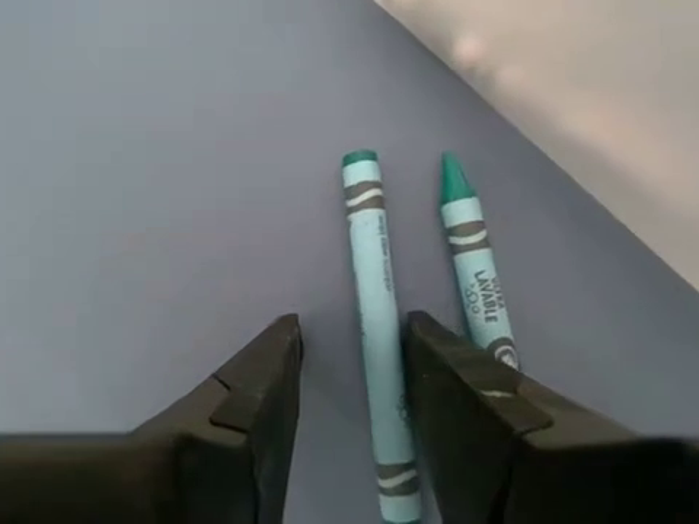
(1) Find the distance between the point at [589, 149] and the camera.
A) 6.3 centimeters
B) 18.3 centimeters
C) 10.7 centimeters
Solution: C
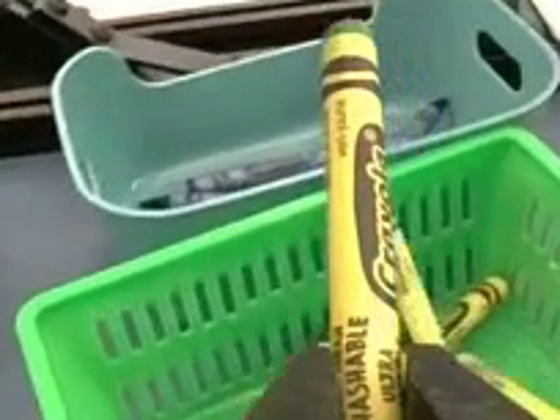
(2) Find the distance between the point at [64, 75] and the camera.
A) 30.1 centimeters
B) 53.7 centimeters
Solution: A
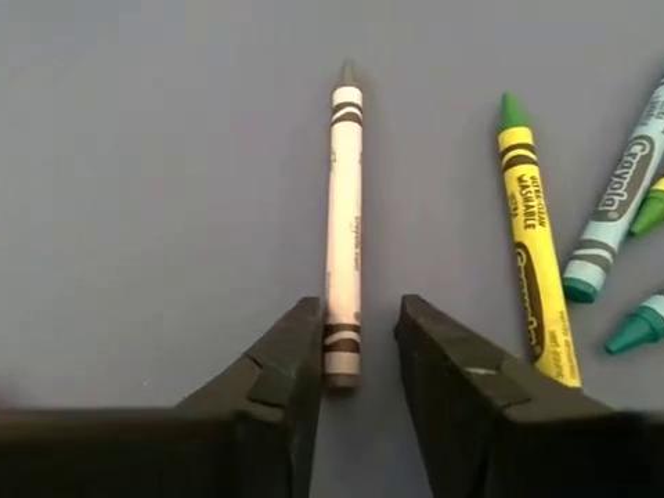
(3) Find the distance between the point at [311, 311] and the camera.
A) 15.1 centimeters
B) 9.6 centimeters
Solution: B
